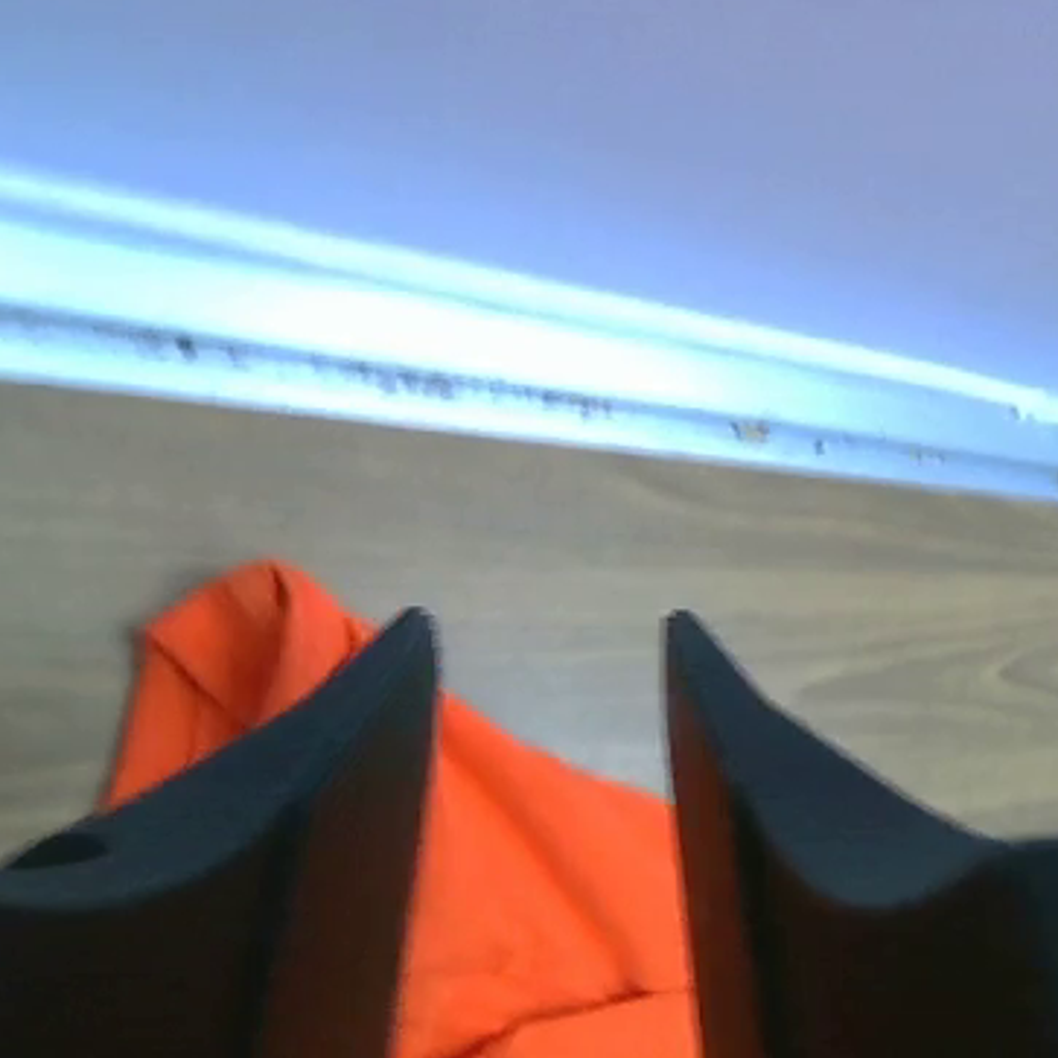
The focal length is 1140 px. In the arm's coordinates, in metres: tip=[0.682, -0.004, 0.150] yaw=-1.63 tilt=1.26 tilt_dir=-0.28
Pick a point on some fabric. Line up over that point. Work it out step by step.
Fabric: pixel (546, 1044)
Where the gripper would land: (249, 709)
Offset right in the picture ≈ 0.067 m
Offset up in the picture ≈ -0.071 m
Picture right, in the arm's axes = (cos(yaw), sin(yaw)) = (cos(-1.63), sin(-1.63)) = (-0.059, -0.998)
Picture up, in the arm's axes = (-sin(yaw), cos(yaw)) = (0.998, -0.059)
Move = offset right × picture right + offset up × picture up = 0.067 × (-0.059, -0.998) + (-0.071) × (0.998, -0.059) = (-0.075, -0.063) m
Goal = tip + move = (0.682, -0.004) + (-0.075, -0.063) = (0.607, -0.067) m
Distance to move = √((-0.075)² + (-0.063)²) = 0.098 m
Lined up before moving (within 0.02 m)? 0.098 ≥ 0.02, so no
